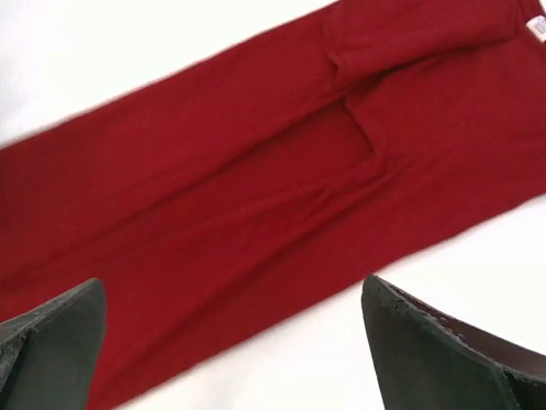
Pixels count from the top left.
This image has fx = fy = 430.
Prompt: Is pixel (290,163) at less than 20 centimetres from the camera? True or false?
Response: False

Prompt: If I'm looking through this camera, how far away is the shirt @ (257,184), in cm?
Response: 38.6 centimetres

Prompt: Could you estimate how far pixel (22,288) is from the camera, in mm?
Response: 344 millimetres

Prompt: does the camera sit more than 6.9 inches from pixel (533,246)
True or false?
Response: True

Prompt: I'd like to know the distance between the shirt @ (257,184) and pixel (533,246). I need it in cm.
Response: 24.9 centimetres

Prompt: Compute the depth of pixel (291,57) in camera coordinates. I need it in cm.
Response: 42.8 centimetres

